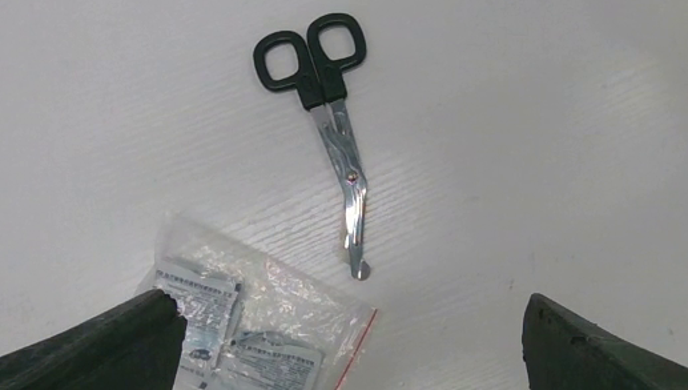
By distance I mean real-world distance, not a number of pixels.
Euclidean the point at (367, 8)–the point at (603, 96) = 0.14 m
the point at (55, 238) range from camera = 0.32 m
the point at (37, 238) range from camera = 0.32 m
the point at (603, 96) depth (from camera) = 0.32 m
